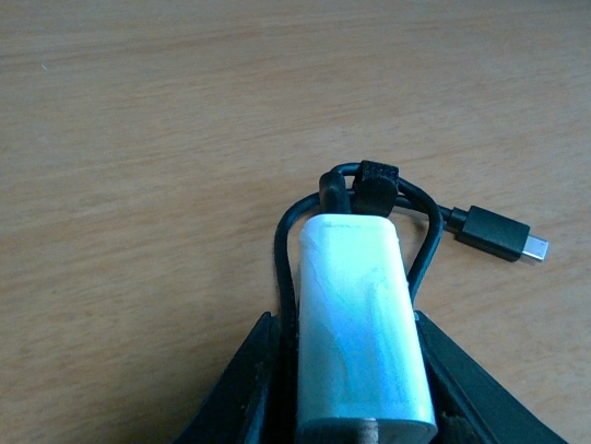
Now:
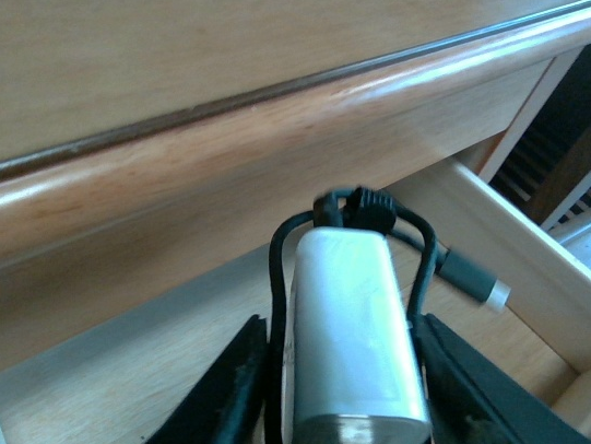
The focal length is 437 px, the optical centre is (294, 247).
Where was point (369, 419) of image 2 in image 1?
moved
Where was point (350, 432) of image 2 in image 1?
moved
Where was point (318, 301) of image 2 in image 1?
moved
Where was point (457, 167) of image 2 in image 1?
out of view
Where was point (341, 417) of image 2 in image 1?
moved
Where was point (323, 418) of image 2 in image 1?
moved
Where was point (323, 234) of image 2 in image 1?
moved
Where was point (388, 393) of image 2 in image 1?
moved
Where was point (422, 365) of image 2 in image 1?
on the gripper
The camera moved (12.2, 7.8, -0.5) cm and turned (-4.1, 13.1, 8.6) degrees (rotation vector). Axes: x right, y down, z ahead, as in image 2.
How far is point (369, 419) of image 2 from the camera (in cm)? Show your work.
In image 1: it moved, so can't triangulate
Depth ≈ 7.4 cm
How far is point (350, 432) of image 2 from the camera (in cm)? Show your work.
In image 1: it moved, so can't triangulate
Depth ≈ 7.6 cm
